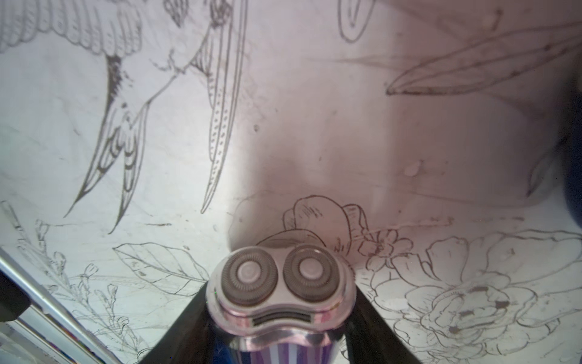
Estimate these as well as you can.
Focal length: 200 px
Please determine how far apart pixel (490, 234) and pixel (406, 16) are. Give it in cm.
9

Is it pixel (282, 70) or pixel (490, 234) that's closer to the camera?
pixel (282, 70)

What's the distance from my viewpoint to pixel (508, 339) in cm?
12

